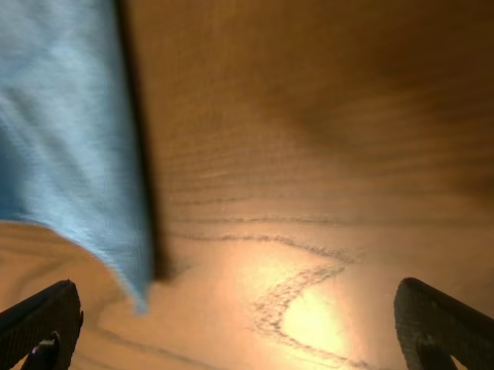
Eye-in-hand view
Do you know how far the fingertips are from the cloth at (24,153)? Estimated at 21.0 cm.
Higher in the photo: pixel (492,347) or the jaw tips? The jaw tips are higher in the photo.
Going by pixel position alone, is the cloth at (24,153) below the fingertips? No.
